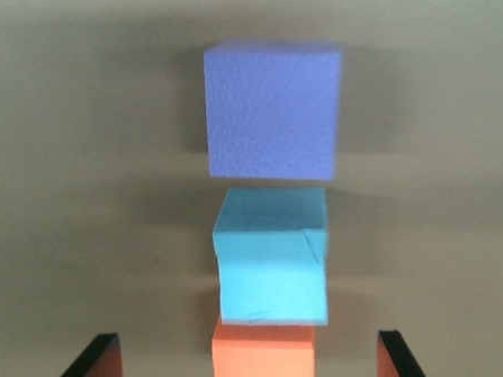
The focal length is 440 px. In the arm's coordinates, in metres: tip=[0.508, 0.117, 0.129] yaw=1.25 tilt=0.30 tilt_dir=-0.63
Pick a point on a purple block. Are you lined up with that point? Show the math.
Purple block: at (272, 109)
Going straight down, the gripper lands at: (267, 246)
Offset right in the image ≈ 0.004 m
Offset up in the image ≈ 0.071 m
Image right, in the arm's axes = (cos(yaw), sin(yaw)) = (cos(1.25), sin(1.25)) = (0.315, 0.949)
Image up, in the arm's axes = (-sin(yaw), cos(yaw)) = (-0.949, 0.315)
Move = offset right × image right + offset up × image up = 0.004 × (0.315, 0.949) + 0.071 × (-0.949, 0.315) = (-0.066, 0.026) m
Goal = tip + move = (0.508, 0.117) + (-0.066, 0.026) = (0.442, 0.143) m
Length of the move = √((-0.066)² + 0.026²) = 0.071 m
Lined up (within 0.02 m)? 0.071 ≥ 0.02, so no
